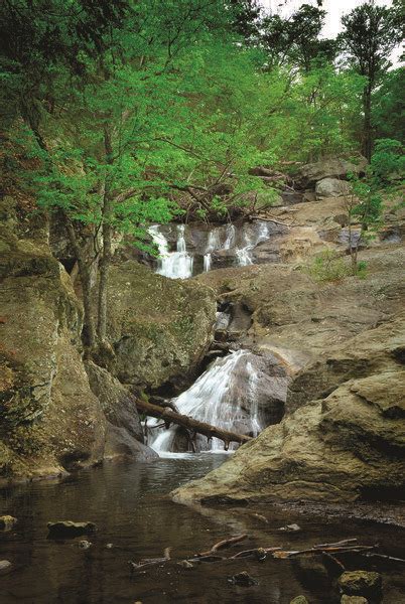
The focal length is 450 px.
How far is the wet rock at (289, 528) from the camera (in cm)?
393.4
